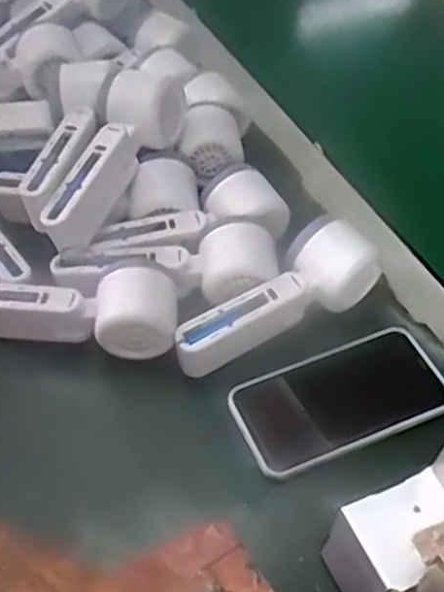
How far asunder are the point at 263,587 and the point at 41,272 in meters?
0.263

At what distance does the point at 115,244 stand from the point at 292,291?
135mm

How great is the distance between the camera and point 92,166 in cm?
47.8

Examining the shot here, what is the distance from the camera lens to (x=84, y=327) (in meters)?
0.464

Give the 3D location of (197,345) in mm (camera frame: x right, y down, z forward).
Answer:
(-16, 34, 451)

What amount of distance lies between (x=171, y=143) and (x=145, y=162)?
28 mm

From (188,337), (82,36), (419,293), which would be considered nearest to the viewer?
(188,337)

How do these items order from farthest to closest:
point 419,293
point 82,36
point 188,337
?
point 82,36 > point 419,293 > point 188,337

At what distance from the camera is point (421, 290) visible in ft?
1.693

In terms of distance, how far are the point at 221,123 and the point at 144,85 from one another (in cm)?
9.9

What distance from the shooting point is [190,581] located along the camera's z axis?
0.350 metres

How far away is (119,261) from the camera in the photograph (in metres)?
0.478

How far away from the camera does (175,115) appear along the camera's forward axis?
53.1cm

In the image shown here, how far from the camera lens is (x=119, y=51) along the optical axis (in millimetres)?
603

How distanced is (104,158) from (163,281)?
10.1 cm

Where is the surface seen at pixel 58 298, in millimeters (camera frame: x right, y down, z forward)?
(-113, 2, 458)

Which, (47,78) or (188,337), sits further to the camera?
(47,78)

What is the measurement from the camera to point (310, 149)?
639 mm

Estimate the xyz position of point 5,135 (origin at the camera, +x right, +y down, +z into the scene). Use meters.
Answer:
(-0.174, -0.129, 0.539)

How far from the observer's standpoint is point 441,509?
338mm

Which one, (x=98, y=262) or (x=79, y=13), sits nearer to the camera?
(x=98, y=262)

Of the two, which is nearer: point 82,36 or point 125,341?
point 125,341

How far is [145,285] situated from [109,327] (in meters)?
0.039
